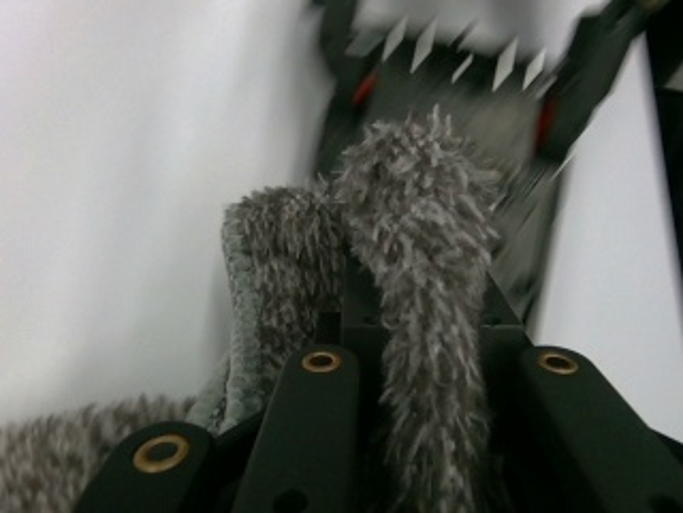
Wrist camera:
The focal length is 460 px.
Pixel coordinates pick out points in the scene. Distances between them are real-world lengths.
How far is the spot at x=176, y=154 away from the spot at x=598, y=58? -> About 13.5 centimetres
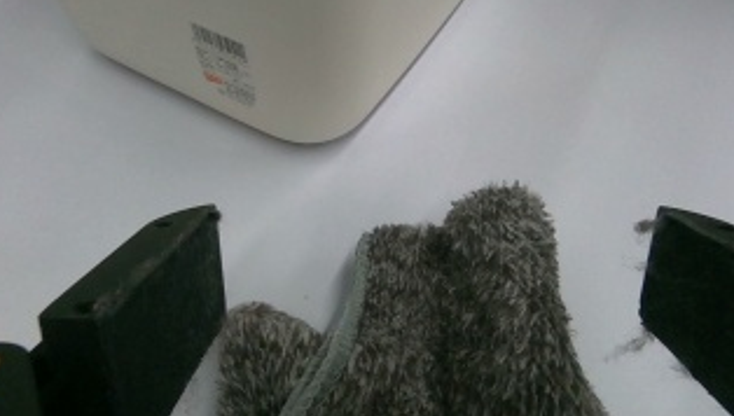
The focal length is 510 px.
How far is the spot at x=632, y=52 away from the spot at x=660, y=40? -> About 2.4 centimetres
